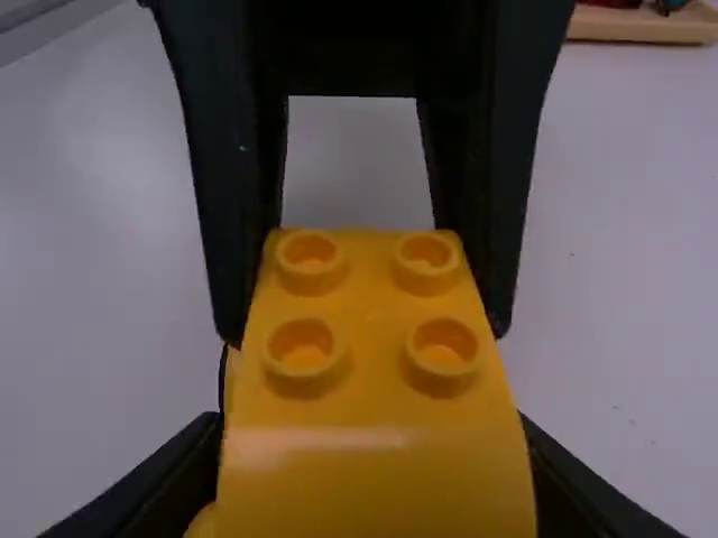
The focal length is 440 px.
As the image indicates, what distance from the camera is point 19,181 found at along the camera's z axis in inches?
7.64

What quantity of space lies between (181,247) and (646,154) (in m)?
0.219

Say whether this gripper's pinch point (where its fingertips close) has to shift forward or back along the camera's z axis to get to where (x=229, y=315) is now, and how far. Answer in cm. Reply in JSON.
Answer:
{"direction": "back", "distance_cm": 2.4}

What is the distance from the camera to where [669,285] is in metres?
0.151

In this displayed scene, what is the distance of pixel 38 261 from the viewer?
0.517 ft

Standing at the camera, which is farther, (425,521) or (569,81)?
(569,81)

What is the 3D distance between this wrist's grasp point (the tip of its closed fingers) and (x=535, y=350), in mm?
65

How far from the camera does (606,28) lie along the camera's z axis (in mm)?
324

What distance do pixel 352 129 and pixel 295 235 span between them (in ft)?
0.569

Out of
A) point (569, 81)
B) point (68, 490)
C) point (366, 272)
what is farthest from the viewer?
point (569, 81)

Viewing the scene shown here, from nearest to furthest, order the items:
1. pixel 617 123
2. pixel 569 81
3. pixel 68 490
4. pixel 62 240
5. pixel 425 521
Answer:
pixel 425 521 → pixel 68 490 → pixel 62 240 → pixel 617 123 → pixel 569 81

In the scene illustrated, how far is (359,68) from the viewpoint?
0.116 meters

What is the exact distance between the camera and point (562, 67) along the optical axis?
0.294 meters

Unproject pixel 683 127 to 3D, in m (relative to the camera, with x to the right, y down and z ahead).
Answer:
(0.174, -0.079, 0.234)

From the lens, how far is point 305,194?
0.188m

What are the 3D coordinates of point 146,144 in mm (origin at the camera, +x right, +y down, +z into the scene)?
(-107, -65, 218)

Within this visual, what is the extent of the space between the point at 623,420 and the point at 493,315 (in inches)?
2.80

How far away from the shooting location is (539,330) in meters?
0.137

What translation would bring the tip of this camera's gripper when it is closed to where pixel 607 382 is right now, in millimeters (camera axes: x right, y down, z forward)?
(69, -4, 29)

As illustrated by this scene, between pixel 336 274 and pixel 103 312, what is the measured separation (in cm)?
11.0

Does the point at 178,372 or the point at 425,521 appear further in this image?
the point at 178,372

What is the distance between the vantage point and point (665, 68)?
0.293 m

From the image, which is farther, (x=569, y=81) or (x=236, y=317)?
(x=569, y=81)

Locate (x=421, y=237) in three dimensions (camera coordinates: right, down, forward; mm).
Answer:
(10, -6, 71)

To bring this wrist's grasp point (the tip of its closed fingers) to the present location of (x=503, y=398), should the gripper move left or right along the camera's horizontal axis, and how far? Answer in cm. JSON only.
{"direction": "right", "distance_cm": 1.6}

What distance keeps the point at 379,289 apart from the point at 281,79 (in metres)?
0.071

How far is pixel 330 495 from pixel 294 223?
0.449ft
